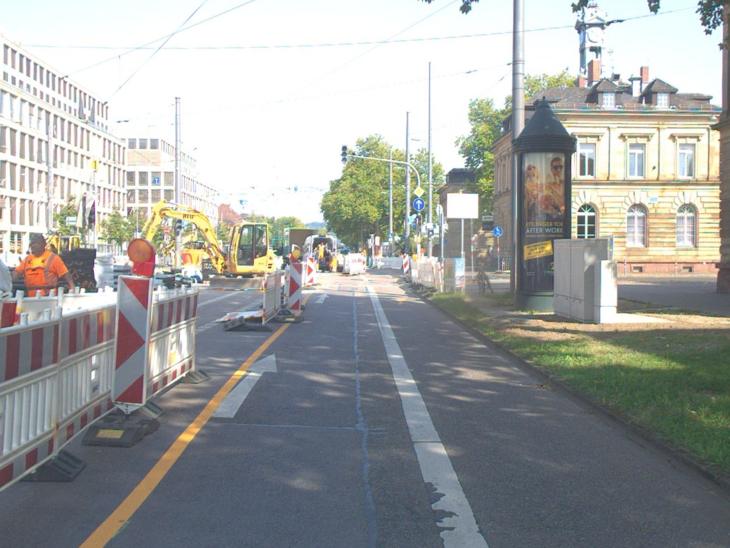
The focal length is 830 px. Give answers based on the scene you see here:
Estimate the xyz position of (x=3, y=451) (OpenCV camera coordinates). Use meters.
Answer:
(-2.04, 0.95, 4.73)

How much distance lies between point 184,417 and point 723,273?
2417cm

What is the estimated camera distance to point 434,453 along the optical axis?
670 cm

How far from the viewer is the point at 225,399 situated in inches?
349

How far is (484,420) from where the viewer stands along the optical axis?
8.08 m

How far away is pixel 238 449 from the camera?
270 inches

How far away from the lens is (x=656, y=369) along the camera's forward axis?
10081mm

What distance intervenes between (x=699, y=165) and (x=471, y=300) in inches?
1448

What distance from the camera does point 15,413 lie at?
16.2 ft

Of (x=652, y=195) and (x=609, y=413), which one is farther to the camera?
(x=652, y=195)

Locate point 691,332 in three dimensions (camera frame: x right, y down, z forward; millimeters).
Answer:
(5593, 948, 14147)

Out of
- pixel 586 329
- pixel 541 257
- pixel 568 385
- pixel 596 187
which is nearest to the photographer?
pixel 568 385

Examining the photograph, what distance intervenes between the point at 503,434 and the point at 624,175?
51.0m

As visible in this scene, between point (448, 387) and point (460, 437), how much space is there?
2634mm

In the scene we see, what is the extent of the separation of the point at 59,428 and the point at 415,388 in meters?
4.94

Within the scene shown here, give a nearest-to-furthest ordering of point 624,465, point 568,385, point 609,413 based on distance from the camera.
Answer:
point 624,465 < point 609,413 < point 568,385

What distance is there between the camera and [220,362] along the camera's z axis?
11435 millimetres

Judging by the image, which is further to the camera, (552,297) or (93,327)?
(552,297)

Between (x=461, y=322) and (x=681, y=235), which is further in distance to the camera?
(x=681, y=235)

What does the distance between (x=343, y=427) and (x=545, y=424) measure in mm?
1913

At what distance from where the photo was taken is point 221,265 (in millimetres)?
33317

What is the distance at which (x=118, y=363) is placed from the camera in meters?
7.08

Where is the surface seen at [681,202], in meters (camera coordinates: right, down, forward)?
(21.22, -4.52, 55.18)
